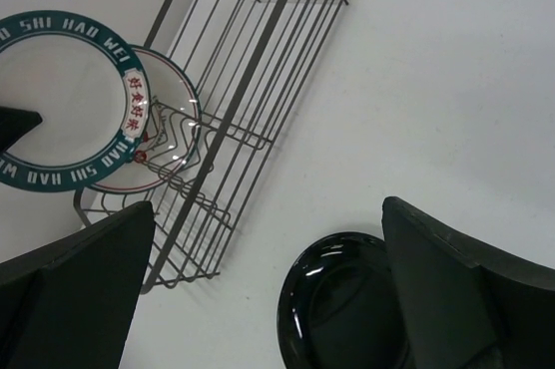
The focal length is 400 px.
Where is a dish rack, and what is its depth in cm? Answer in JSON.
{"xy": [243, 29], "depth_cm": 59.3}
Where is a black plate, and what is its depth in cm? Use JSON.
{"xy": [342, 338], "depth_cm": 33.4}
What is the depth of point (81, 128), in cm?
43.9
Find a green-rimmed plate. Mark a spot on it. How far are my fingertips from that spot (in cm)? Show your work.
Where the fingertips would meet: pixel (267, 207), depth ~ 14.9 cm
Green-rimmed plate: pixel (58, 64), depth ~ 41.2 cm
Ahead = object depth - fingertip depth = 41.2 - 14.9 = 26.3 cm
Right of the fingertips ~ -23.0 cm
Down from the fingertips ~ -11.6 cm
Distance = sqrt(ahead**2 + right**2 + down**2) = sqrt(26.3**2 + (-23.0)**2 + (-11.6)**2) = 36.8 cm
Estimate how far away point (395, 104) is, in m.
0.382
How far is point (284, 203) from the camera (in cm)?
43.5
